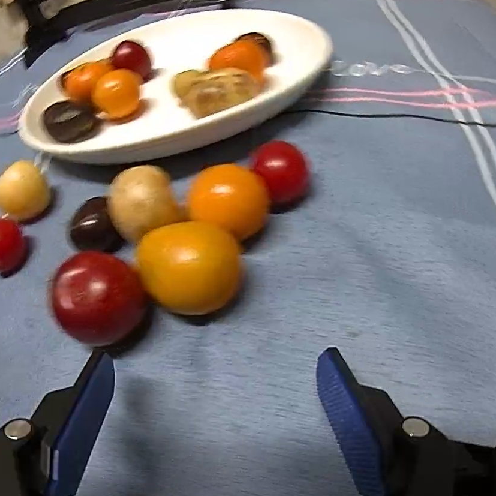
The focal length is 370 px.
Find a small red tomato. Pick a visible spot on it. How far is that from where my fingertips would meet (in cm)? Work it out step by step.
Where the fingertips would meet: at (220, 362), depth ≈ 12.9 cm
Small red tomato: at (280, 162), depth ≈ 16.5 cm
Ahead = object depth − fingertip depth = 16.5 − 12.9 = 3.6 cm
Right of the fingertips ≈ 2.8 cm
Down from the fingertips ≈ -8.2 cm
Straight-line distance = √(ahead² + right² + down²) = √(3.6² + 2.8² + (-8.2)²) = 9.4 cm
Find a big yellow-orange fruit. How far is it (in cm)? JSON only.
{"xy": [187, 262], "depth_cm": 13.1}
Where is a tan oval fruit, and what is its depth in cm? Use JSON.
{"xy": [140, 200], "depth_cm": 15.4}
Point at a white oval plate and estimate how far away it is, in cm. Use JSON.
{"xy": [180, 44], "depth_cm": 33.5}
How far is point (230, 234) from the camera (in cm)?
14.2
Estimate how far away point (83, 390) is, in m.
0.091
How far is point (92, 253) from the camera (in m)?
0.137
